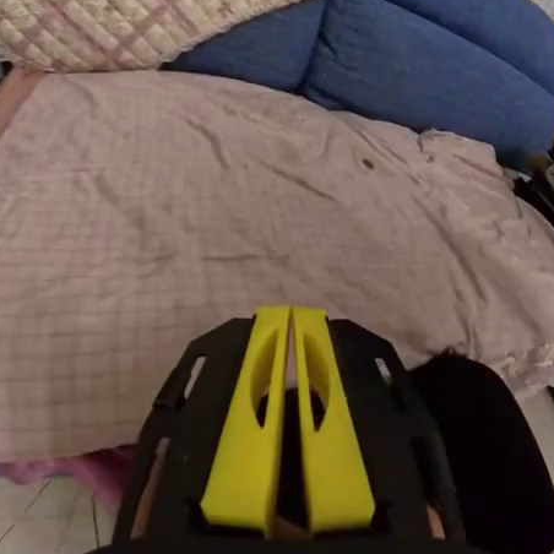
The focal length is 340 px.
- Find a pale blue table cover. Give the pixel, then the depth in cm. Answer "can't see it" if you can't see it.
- can't see it
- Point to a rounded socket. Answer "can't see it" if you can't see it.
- can't see it
